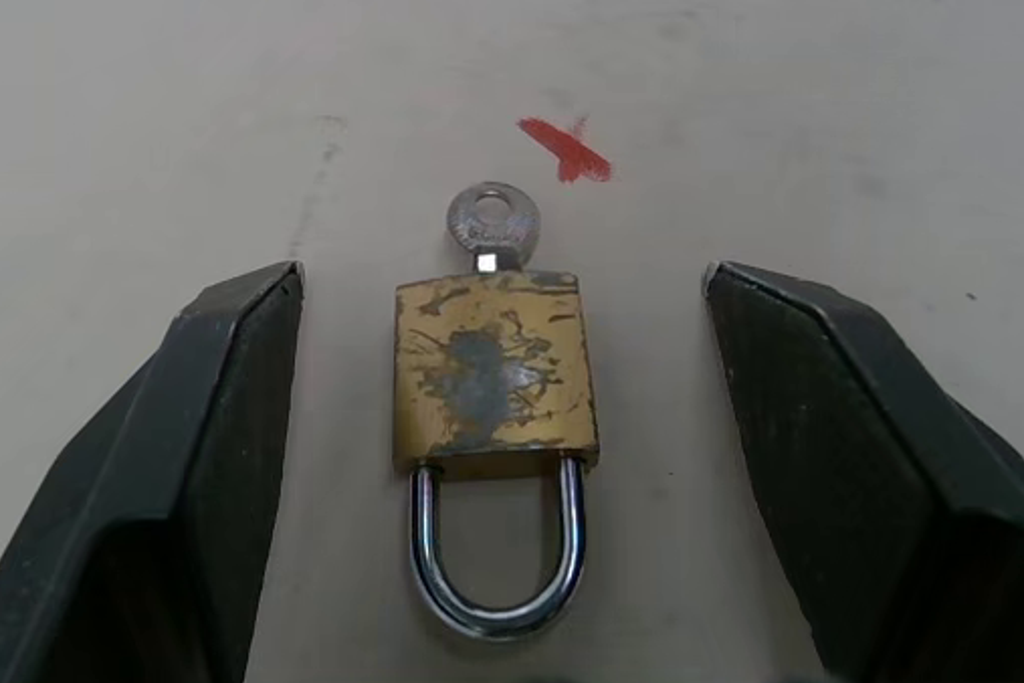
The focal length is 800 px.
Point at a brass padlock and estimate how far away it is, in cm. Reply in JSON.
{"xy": [493, 399], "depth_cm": 8.5}
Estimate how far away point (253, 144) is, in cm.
11.4
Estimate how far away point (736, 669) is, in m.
0.077
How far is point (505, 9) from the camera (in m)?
0.123
